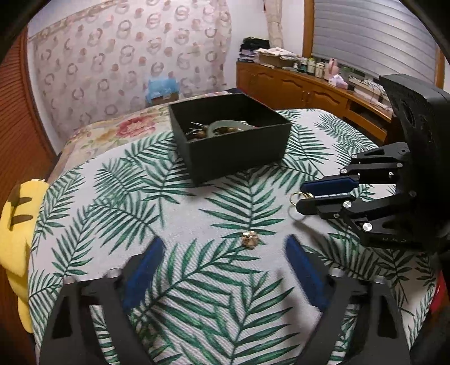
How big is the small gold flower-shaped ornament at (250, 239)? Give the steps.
Actual span ~ 1.6 cm
Edges: (250, 230), (250, 249)
Span in the image = 249 - 230 = 19 px
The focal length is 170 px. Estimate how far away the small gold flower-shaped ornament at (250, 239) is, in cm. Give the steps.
Depth = focal length * actual span / span in the image = 170 * 1.6 / 19 = 14.3 cm
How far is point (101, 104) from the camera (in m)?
1.36
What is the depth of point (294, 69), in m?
1.28
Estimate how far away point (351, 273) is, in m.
0.12
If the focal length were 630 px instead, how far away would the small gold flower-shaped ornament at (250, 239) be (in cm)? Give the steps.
Depth = focal length * actual span / span in the image = 630 * 1.6 / 19 = 53.1 cm
